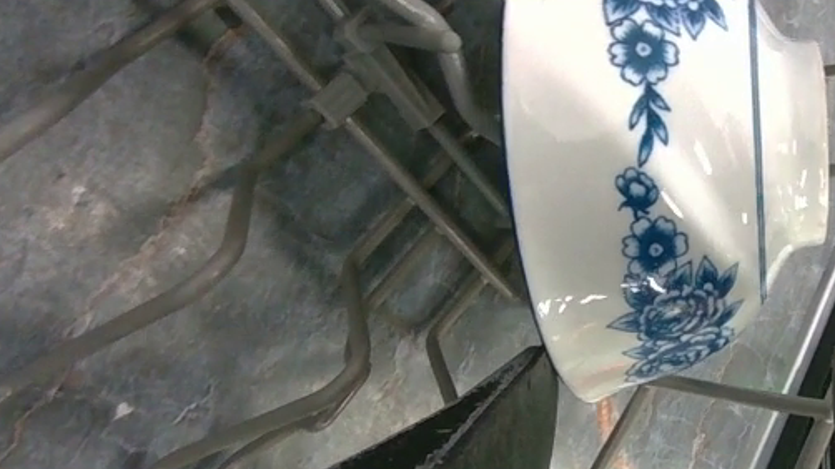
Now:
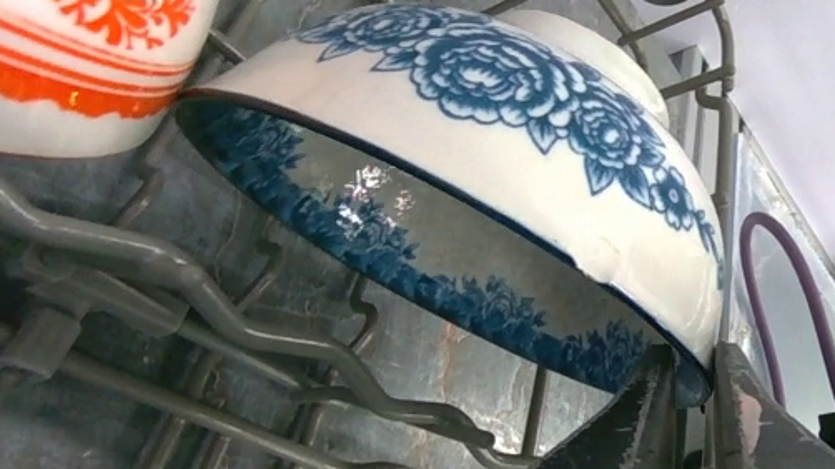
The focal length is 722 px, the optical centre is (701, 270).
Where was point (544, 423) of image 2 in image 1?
hidden
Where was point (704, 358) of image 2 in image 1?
moved
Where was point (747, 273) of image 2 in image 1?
out of view
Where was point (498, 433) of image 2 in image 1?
hidden
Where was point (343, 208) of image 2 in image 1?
hidden
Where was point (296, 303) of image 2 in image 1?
hidden
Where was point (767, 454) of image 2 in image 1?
on the gripper
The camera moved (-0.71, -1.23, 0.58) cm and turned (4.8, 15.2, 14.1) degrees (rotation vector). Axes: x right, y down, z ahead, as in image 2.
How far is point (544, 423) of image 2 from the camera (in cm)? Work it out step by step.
Match in image 1: hidden, so can't triangulate
Depth: about 25.8 cm
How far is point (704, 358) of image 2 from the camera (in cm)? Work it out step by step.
Match in image 1: it moved, so can't triangulate
Depth: about 12.9 cm
